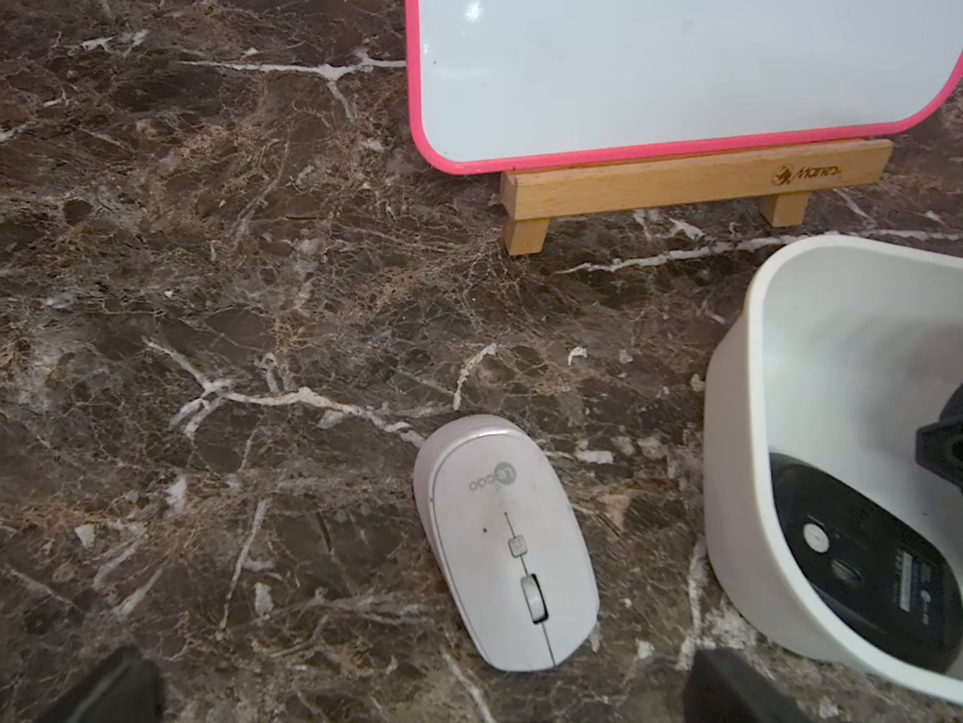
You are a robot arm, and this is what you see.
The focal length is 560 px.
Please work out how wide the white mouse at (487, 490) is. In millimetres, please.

57 millimetres.

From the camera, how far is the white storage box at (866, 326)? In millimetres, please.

267 millimetres.

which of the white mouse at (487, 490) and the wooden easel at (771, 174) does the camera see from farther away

The wooden easel.

